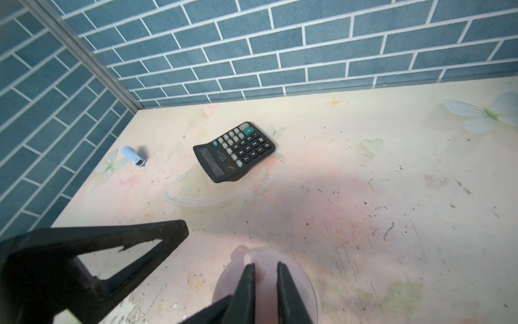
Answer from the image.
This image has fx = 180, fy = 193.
the calculator along-axis offset from the fingertips = 11.4 inches.
gripper lateral delta to the calculator = Left by 2.9 inches.
